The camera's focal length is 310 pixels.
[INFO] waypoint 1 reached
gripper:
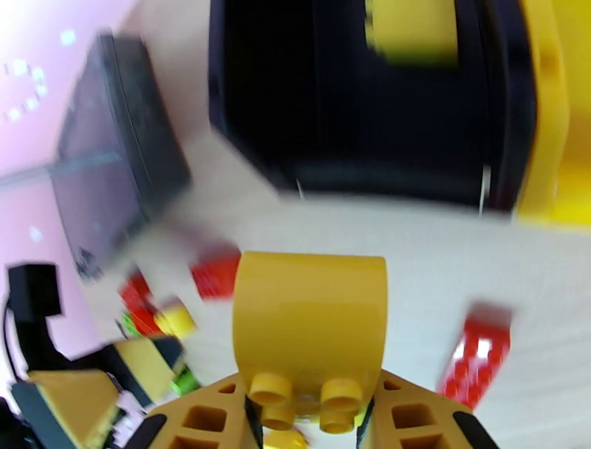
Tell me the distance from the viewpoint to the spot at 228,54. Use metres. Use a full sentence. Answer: Relative to the camera, the spot at 228,54 sits at a depth of 0.109 m.
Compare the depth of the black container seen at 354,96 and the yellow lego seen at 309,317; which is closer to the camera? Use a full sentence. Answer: Comparing the black container seen at 354,96 with the yellow lego seen at 309,317, the nearer to the camera is the yellow lego.
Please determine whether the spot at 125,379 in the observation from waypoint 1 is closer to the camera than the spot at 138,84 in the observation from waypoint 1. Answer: Yes.
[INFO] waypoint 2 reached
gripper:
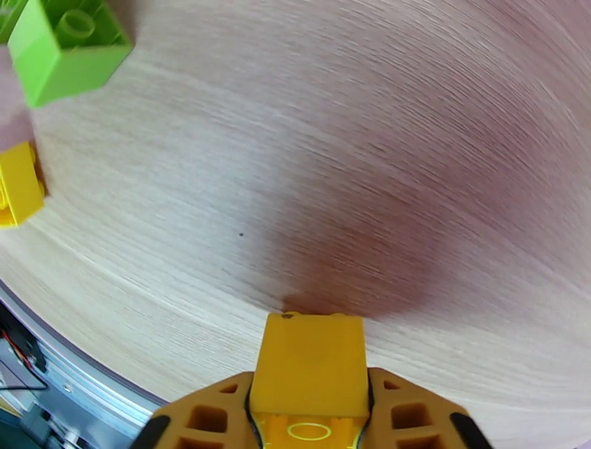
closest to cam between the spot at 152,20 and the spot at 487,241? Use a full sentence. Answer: Comparing the spot at 152,20 with the spot at 487,241, the nearer to the camera is the spot at 152,20.
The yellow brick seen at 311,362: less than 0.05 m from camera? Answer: No.
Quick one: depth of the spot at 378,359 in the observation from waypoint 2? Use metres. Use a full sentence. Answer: The camera sees the spot at 378,359 in the observation from waypoint 2 at a depth of 0.115 m.
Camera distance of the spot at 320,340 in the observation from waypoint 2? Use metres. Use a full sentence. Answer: Seen from the camera, the spot at 320,340 in the observation from waypoint 2 lies at a depth of 0.088 m.
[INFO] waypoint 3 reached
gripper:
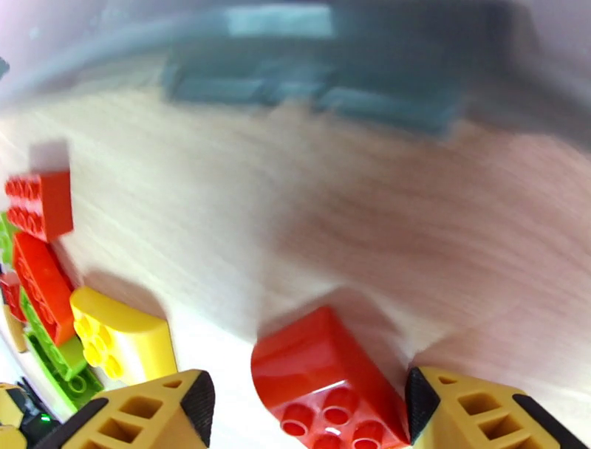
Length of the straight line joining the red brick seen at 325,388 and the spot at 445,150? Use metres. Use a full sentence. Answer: The 3D distance between the red brick seen at 325,388 and the spot at 445,150 comes to 0.071 m.
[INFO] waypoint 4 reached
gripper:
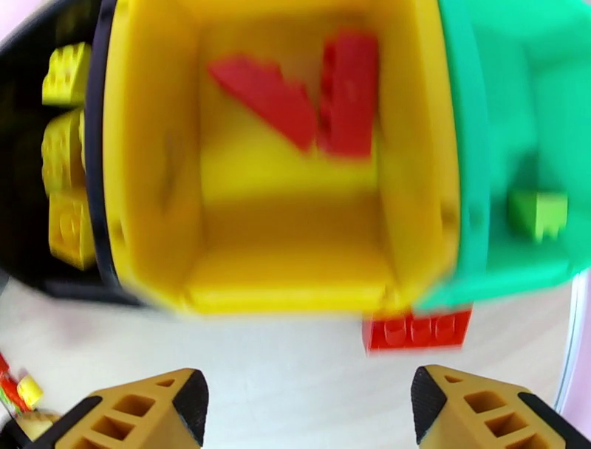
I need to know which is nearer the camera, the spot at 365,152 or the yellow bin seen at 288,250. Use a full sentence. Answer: Of the spot at 365,152 and the yellow bin seen at 288,250, nearest the camera position is the spot at 365,152.
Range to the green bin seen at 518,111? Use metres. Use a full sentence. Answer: The estimated depth of the green bin seen at 518,111 from the camera is 0.152 m.
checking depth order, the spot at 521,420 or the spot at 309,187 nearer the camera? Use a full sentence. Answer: The nearer to the camera, of the spot at 521,420 and the spot at 309,187, is the spot at 521,420.
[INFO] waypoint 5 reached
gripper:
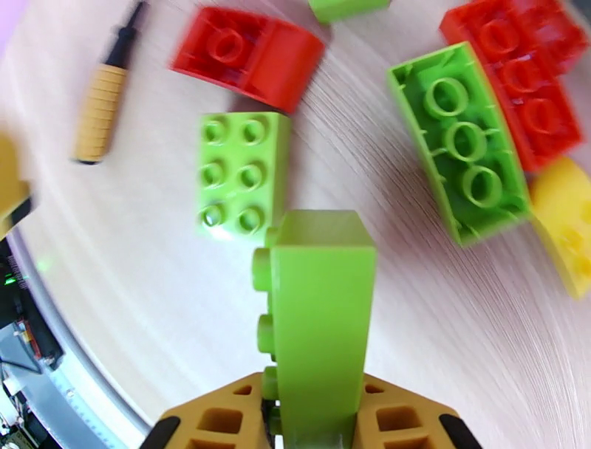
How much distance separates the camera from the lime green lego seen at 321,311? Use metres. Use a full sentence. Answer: The distance from the camera to the lime green lego seen at 321,311 is 0.058 m.
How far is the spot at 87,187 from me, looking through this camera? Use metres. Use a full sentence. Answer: Seen from the camera, the spot at 87,187 lies at a depth of 0.158 m.
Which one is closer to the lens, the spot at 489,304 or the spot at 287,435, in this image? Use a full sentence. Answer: Weighing the spot at 489,304 against the spot at 287,435 for camera distance, the nearer is the spot at 287,435.
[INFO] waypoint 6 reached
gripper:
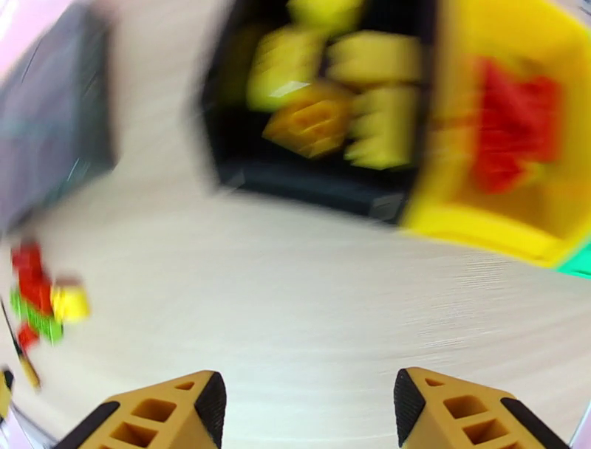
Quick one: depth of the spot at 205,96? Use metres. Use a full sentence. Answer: The distance from the camera to the spot at 205,96 is 0.136 m.
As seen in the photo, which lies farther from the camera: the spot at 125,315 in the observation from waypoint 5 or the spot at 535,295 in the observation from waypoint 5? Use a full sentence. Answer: As for the spot at 125,315 in the observation from waypoint 5 and the spot at 535,295 in the observation from waypoint 5, the farther away is the spot at 125,315 in the observation from waypoint 5.
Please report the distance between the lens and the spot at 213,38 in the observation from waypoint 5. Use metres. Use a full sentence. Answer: Measured from the camera, the spot at 213,38 in the observation from waypoint 5 is 0.102 m away.
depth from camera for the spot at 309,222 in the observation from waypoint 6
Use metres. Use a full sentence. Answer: From the look of it, the spot at 309,222 in the observation from waypoint 6 is 0.214 m from the camera.
